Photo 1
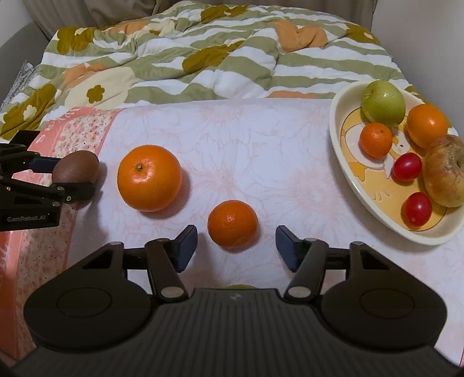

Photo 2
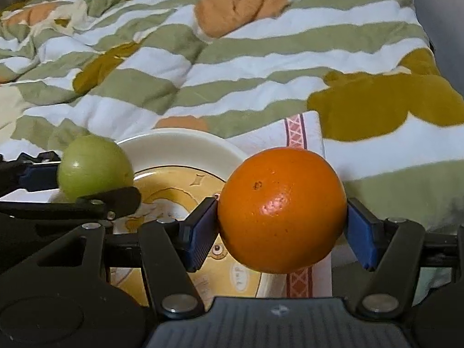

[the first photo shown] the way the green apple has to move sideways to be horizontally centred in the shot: left.
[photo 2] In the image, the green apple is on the left.
